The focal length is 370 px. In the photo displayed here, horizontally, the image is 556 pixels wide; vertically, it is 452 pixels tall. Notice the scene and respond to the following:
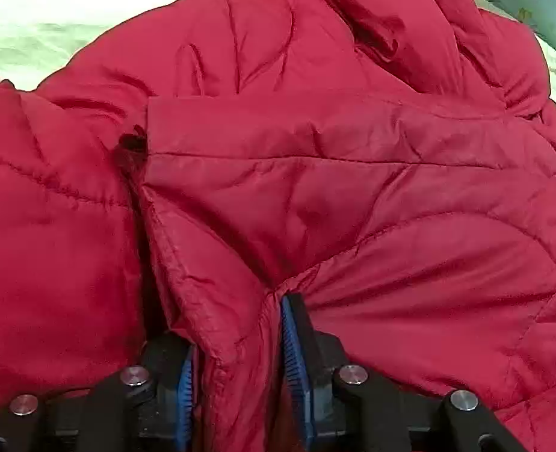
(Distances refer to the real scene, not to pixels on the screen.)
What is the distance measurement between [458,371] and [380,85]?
14.9cm

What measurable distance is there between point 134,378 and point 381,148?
0.345 feet

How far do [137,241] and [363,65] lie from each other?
0.157 metres

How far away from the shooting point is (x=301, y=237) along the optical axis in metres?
0.119

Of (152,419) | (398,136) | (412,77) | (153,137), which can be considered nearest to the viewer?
(152,419)

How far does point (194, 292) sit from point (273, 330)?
27 millimetres

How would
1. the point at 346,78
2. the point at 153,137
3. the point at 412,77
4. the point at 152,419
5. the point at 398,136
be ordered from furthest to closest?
the point at 412,77 > the point at 346,78 > the point at 398,136 > the point at 153,137 > the point at 152,419

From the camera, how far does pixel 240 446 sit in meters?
0.088

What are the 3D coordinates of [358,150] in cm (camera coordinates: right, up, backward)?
(2.8, 2.6, -12.4)

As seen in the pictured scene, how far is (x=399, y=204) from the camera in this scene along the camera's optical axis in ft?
0.423

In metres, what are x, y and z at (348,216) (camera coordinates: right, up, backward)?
(0.024, 0.003, -0.123)

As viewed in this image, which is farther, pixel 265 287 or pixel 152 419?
pixel 265 287

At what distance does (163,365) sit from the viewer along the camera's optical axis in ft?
0.263

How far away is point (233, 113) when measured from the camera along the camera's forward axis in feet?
0.368

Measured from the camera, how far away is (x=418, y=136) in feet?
0.427

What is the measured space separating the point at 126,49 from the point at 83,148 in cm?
7.0

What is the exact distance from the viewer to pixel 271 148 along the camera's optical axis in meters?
0.114

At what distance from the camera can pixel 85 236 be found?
0.302 ft

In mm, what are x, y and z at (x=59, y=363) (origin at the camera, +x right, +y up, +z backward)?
(-56, -37, -81)

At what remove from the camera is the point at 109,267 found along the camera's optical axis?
96mm

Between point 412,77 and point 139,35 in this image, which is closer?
point 139,35

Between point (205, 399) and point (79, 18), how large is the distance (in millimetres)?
195
